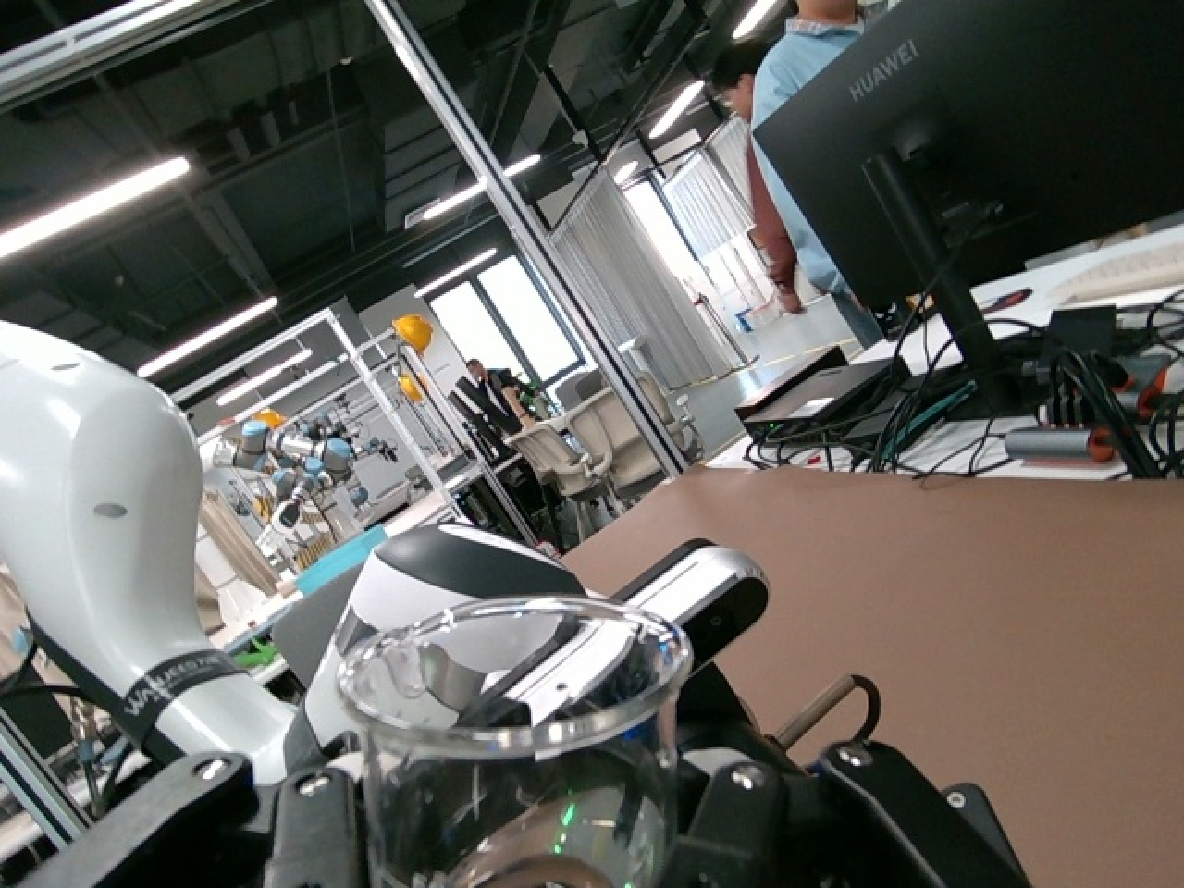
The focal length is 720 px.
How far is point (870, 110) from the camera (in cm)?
84.3
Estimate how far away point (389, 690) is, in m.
0.12
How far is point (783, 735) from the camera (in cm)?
30.3
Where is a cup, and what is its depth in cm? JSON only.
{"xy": [520, 805], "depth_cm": 9.5}
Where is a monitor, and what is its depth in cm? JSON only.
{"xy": [981, 137], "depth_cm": 75.7}
